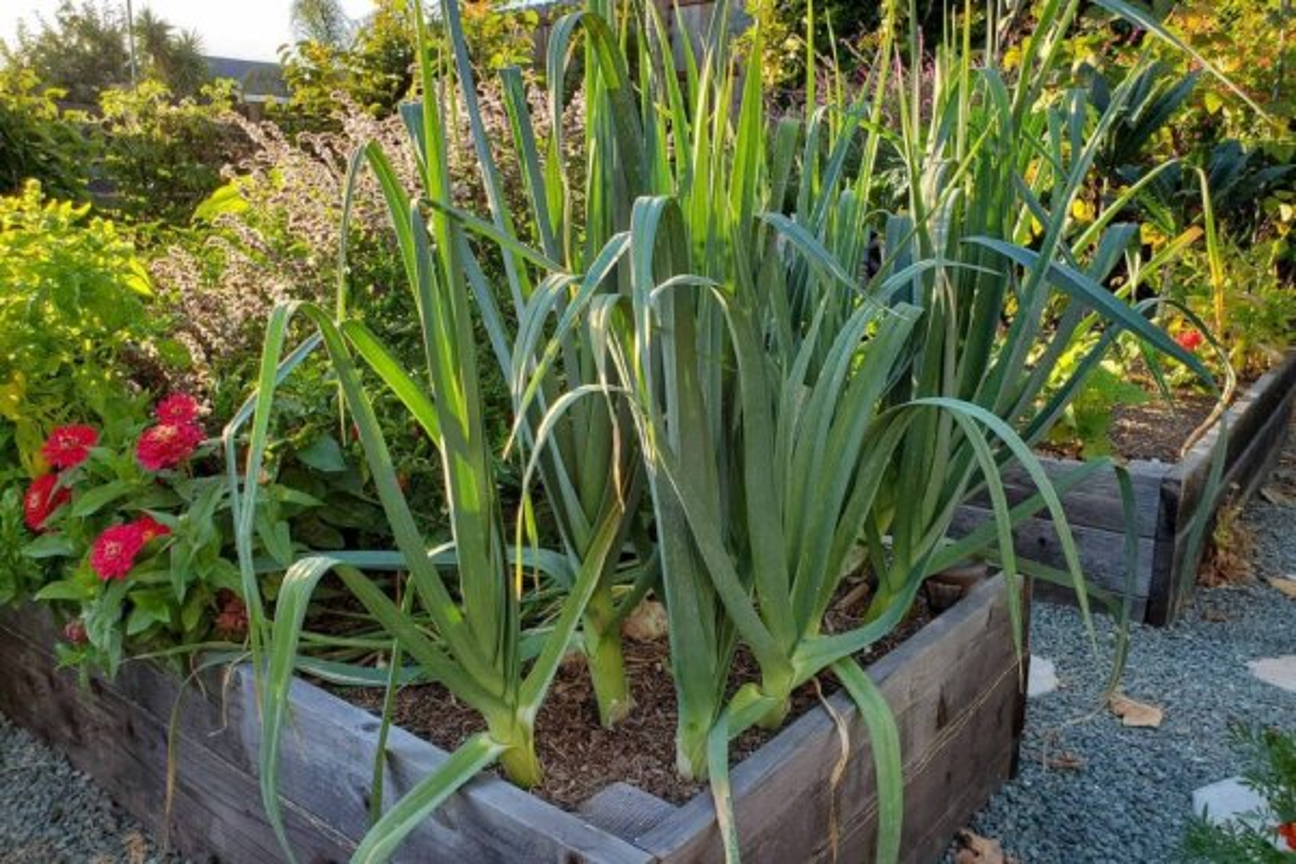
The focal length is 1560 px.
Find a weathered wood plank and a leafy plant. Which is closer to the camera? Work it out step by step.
Weathered wood plank: at (1087, 549), depth: about 350.3 cm
Leafy plant: at (141, 536), depth: about 248.5 cm
Depths: 248.5 < 350.3
Answer: leafy plant
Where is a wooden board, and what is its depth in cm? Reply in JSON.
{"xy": [1094, 495], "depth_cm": 347.6}
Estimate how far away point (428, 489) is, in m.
2.786
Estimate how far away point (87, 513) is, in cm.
252.5
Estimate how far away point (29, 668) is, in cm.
289.7
